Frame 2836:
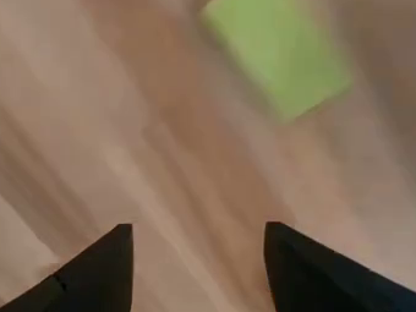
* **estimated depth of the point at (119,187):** 233 mm
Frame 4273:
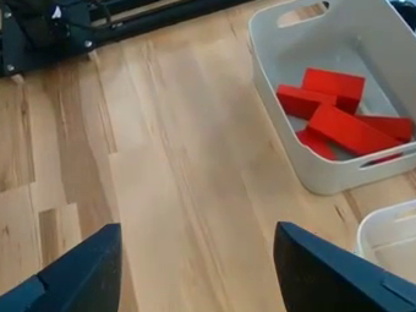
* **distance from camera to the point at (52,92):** 502 mm
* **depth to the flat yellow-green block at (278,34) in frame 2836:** 165 mm
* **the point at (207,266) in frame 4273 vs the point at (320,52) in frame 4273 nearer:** The point at (207,266) in frame 4273
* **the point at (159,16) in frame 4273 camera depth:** 539 mm
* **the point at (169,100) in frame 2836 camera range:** 201 mm
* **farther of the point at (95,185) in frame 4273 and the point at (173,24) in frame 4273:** The point at (173,24) in frame 4273
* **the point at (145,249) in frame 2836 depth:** 255 mm
